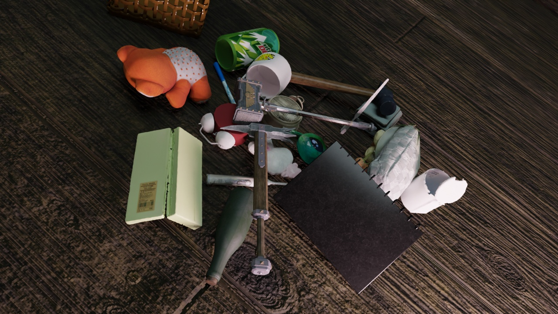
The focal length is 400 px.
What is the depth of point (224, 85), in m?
0.907
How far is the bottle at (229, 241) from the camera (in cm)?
67.1
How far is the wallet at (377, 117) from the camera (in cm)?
102.3
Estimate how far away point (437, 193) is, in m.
0.803
